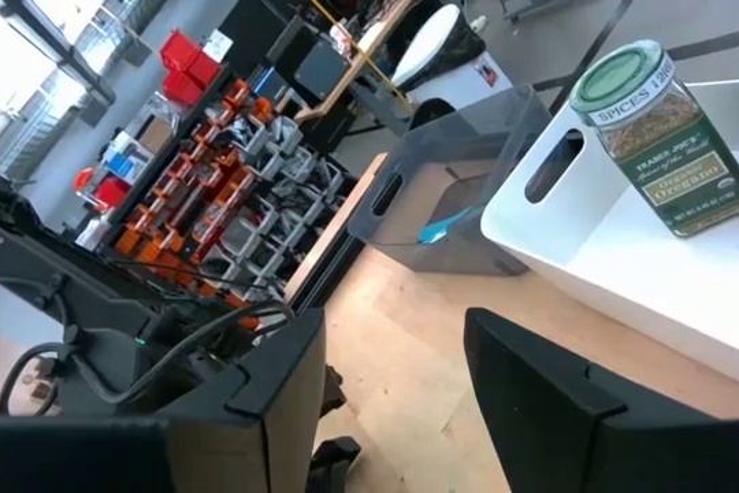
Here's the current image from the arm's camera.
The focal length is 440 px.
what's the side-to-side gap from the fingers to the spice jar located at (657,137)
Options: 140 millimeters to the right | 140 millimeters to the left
140 millimeters to the right
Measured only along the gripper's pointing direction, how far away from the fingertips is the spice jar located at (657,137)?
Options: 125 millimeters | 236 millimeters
125 millimeters
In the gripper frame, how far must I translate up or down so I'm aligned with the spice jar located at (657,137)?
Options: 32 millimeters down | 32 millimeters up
32 millimeters up
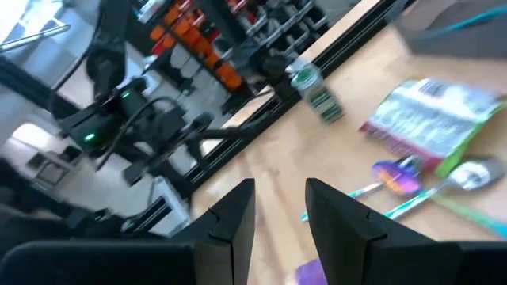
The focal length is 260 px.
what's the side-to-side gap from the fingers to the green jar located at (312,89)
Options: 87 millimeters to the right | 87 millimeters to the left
87 millimeters to the right
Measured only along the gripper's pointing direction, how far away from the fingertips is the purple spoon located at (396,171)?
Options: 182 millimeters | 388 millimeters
182 millimeters
